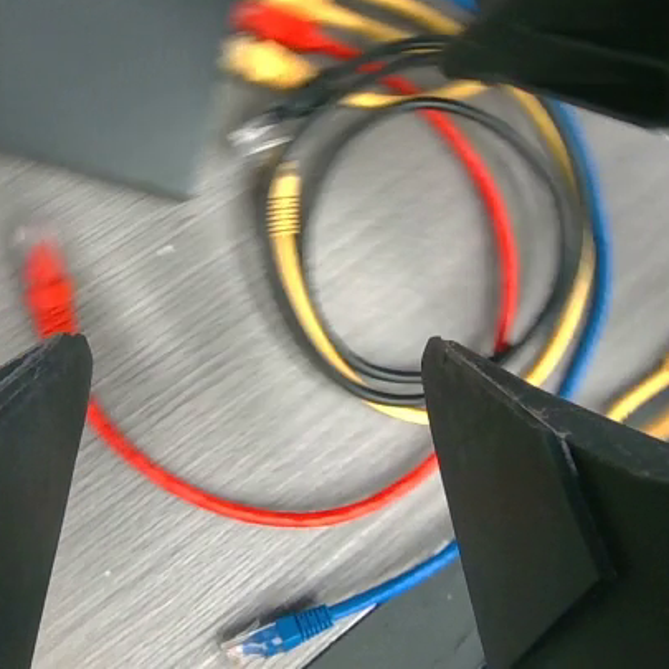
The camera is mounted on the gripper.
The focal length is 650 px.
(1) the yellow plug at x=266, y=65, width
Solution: I'd say 1.6 cm.
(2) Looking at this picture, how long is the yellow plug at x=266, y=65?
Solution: Probably 3.5 cm.
